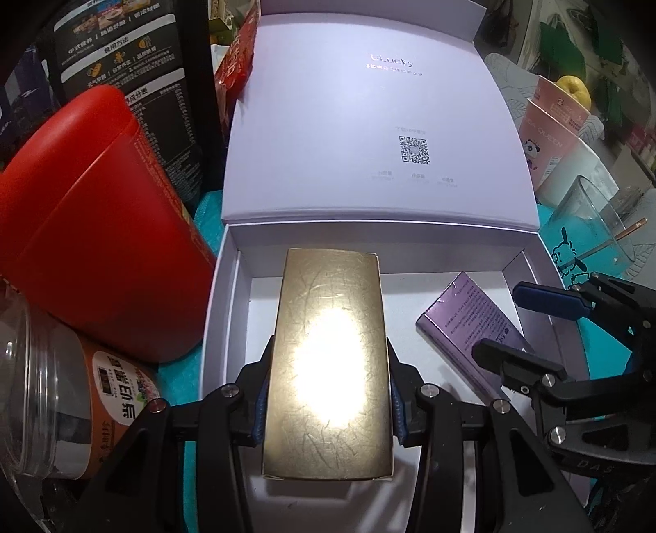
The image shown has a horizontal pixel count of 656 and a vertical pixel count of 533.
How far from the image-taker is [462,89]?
138 millimetres

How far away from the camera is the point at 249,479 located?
105 millimetres

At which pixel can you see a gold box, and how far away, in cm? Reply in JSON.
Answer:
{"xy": [328, 361], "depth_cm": 8.8}

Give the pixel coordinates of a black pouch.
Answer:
(135, 82)

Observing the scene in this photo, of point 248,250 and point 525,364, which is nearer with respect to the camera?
point 525,364

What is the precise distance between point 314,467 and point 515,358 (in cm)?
9.7

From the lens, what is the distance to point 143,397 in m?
0.097

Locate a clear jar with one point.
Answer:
(49,394)

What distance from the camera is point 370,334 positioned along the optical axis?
95mm

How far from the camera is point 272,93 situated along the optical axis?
128 millimetres

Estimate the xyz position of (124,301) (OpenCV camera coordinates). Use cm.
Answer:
(-9.0, 1.1, 8.5)

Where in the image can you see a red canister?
[94,230]

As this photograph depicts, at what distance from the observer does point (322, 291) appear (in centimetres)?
10.4

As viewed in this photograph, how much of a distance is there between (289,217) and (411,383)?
3.88 inches

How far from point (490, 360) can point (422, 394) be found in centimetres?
5.8

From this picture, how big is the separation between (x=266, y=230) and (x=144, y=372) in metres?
0.116

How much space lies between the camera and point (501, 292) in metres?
0.174

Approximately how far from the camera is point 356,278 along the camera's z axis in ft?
0.359

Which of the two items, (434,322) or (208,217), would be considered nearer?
(434,322)

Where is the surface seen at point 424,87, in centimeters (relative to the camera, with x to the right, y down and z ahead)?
(7.2, -13.9, 13.5)

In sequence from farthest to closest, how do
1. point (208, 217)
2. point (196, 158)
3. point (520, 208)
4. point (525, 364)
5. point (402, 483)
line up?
point (208, 217)
point (196, 158)
point (520, 208)
point (402, 483)
point (525, 364)
